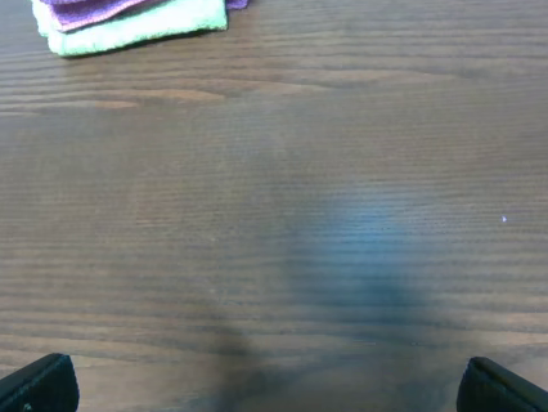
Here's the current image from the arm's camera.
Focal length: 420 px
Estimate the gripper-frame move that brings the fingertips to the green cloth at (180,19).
Left by 6.4 cm, up by 7.5 cm, forward by 28.8 cm
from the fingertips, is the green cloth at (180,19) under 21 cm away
No
